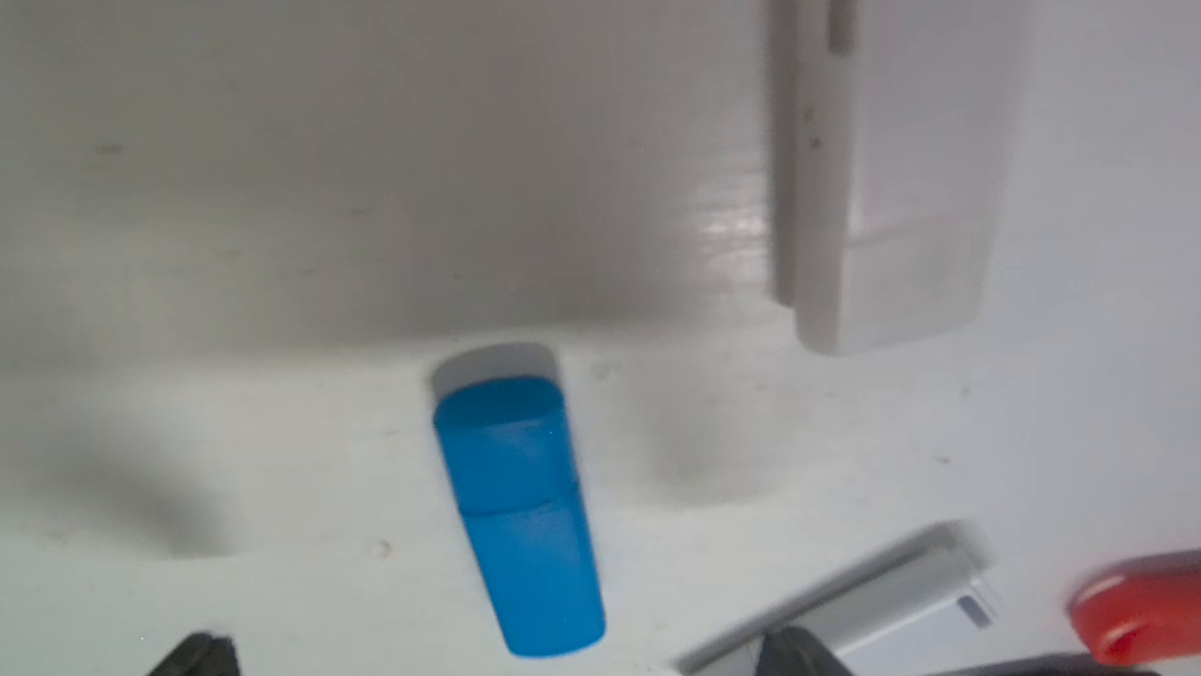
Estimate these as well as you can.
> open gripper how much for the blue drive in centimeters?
around 1.6 cm
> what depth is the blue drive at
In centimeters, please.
around 8.7 cm
